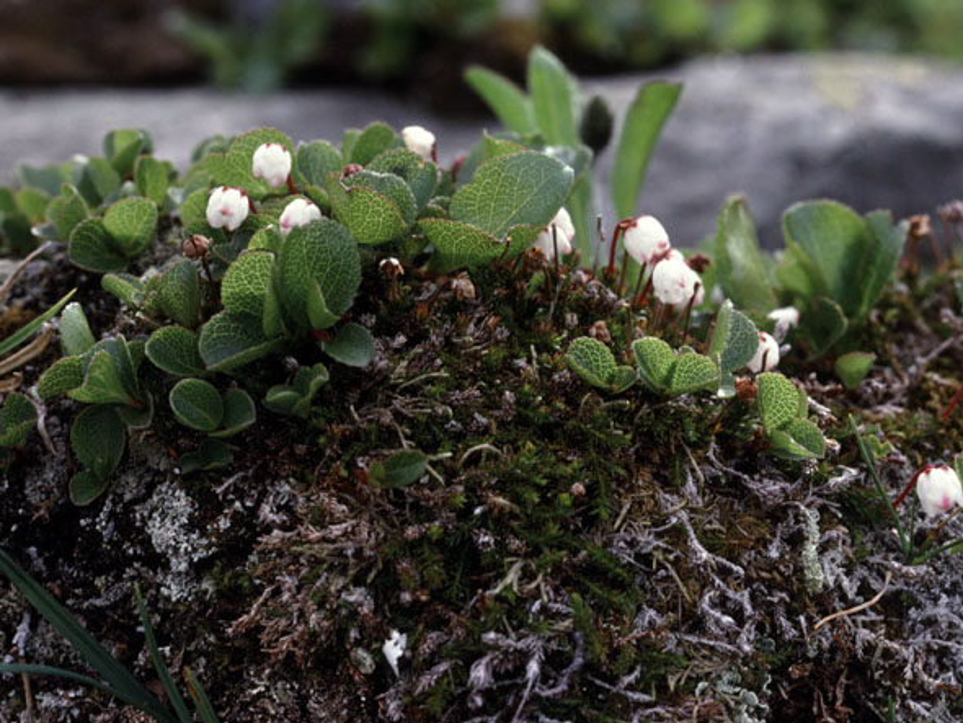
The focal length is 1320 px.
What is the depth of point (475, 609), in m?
0.142
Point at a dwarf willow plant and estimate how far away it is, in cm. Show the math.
Pixel: (260, 270)
Edges: (0, 416), (559, 152)
Size in the image = √((559 - 0)² + (416 - 152)²) = 618 px
True size ≈ 7.3 cm
Distance = focal length · true size / size in the image = 1320 · 7.3 / 618 = 15.6 cm
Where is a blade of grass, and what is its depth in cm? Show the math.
Pixel: (880, 488)
Edges: (851, 413), (909, 558)
Size in the image = √((909 - 851)² + (558 - 413)²) = 156 px
True size ≈ 1.8 cm
Distance = focal length · true size / size in the image = 1320 · 1.8 / 156 = 15.2 cm
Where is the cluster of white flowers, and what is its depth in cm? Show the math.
Pixel: (661, 261)
Edges: (629, 219), (694, 304)
Size in the image = √((694 - 629)² + (304 - 219)²) = 107 px
True size ≈ 1.3 cm
Distance = focal length · true size / size in the image = 1320 · 1.3 / 107 = 16.0 cm
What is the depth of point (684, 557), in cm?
14.9
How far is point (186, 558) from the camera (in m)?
0.151
